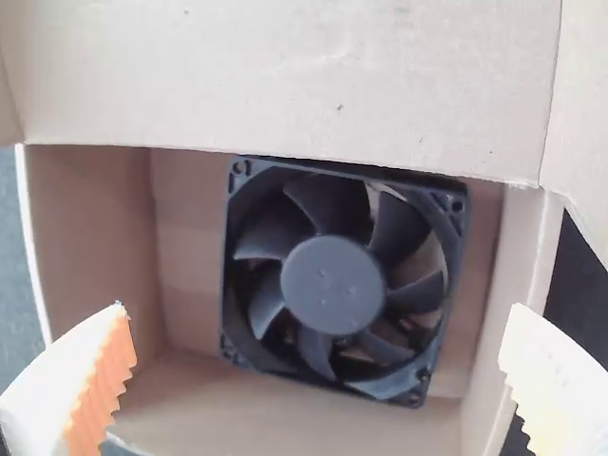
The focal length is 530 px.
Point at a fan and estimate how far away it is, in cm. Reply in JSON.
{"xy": [317, 254], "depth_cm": 19.9}
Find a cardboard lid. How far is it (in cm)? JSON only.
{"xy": [435, 85], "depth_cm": 12.4}
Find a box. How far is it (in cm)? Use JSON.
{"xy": [119, 90], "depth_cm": 14.6}
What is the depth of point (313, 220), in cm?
20.5
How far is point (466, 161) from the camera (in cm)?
12.8
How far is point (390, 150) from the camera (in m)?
0.132
